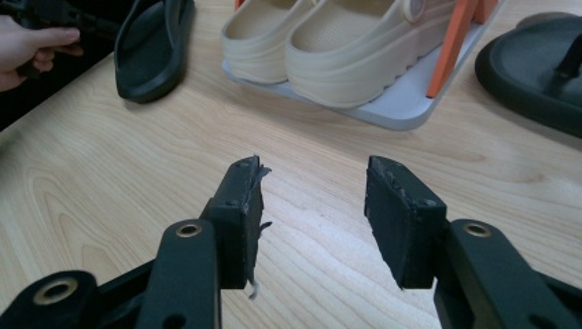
Say whether the point at x=297, y=191 sits closer to the lens than the point at x=328, y=252 does.
[1] No
[2] Yes

[1] No

What depth would a depth sensor at the camera report for the point at x=541, y=269?
[1] 6 in
[2] 3 in

[1] 6 in

In this picture, how far from the camera is the point at x=94, y=189?
[1] 12 in
[2] 6 in

[1] 12 in

how far away is the point at x=297, y=191 from the point at x=541, y=269
[1] 8 in
[2] 6 in
[3] 4 in
[4] 12 in

[2] 6 in

Find the depth of the point at x=483, y=17.
[1] 17 in
[2] 10 in
[3] 49 in
[4] 29 in

[2] 10 in

What depth would a depth sensor at the camera report for the point at x=518, y=23?
[1] 3 in
[2] 7 in
[3] 11 in
[4] 5 in

[3] 11 in

How much distance separates the camera from the point at x=247, y=99?
[1] 12 in
[2] 27 in

[1] 12 in

